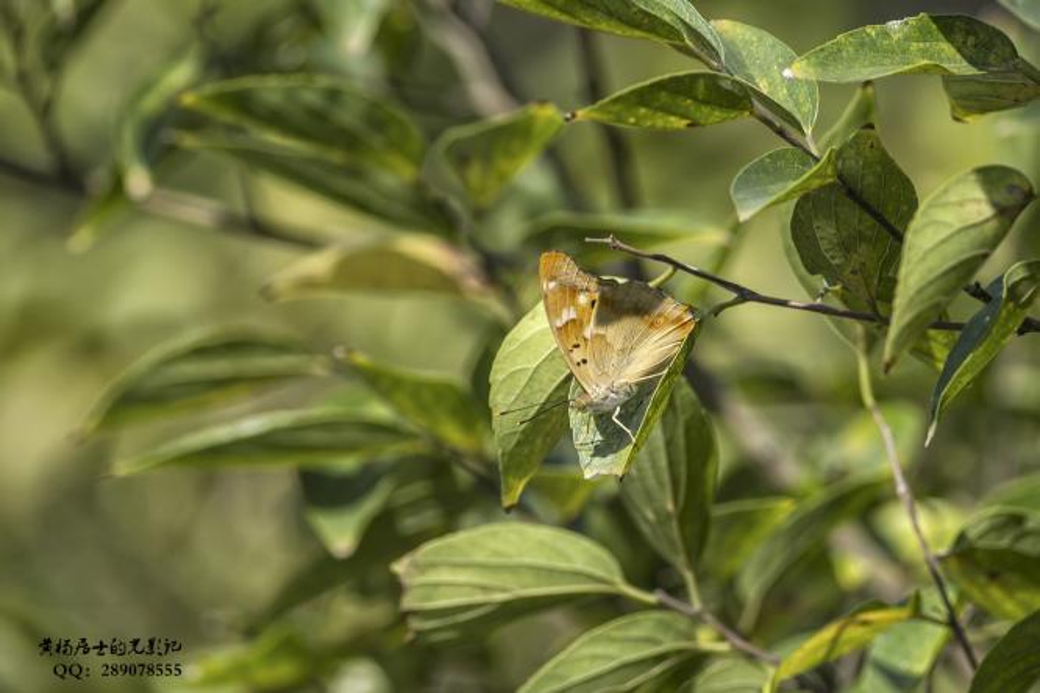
The plant stem near (758, 295) has a depth from the camera of 36 cm.
Ranking the green leaf near (280, 442) and the leaf with holes near (769, 72) by depth, the farther comes out as the green leaf.
Measured point to point, the plant stem near (758, 295) and the green leaf near (280, 442) are 17 cm apart.
The 3D distance between the leaf with holes near (769, 72) and pixel (274, 436) comes to 18 cm.
